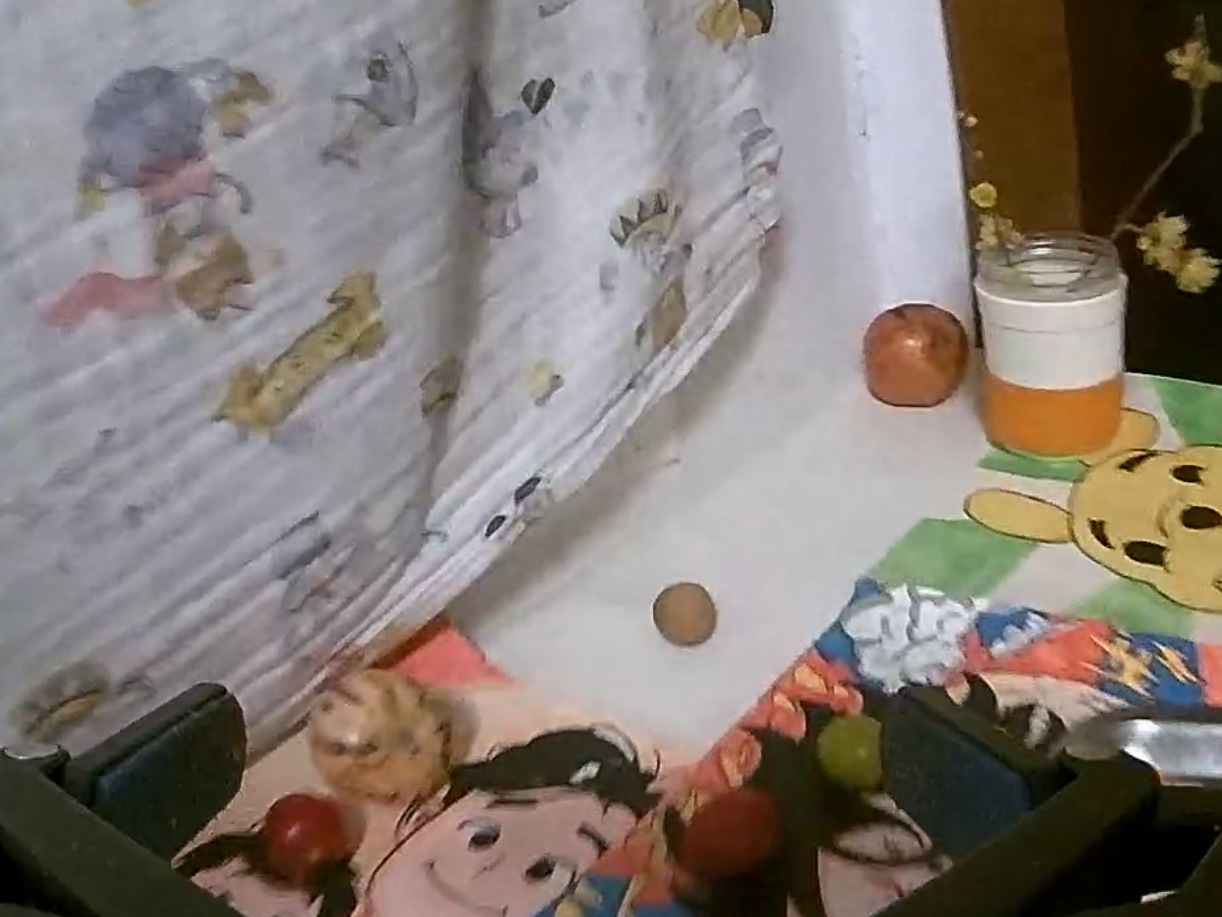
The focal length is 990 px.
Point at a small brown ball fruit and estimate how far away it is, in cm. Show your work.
Position in the image: (913, 348)
Edges: (916, 303), (916, 406)
Size in pixels = 406 - 303 = 103 px
Real size ≈ 6.2 cm
Distance from the camera = focal length × real size / size in pixels = 990 × 6.2 / 103 = 59.6 cm
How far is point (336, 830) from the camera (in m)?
0.318
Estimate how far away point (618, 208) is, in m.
0.410
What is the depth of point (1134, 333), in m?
0.649
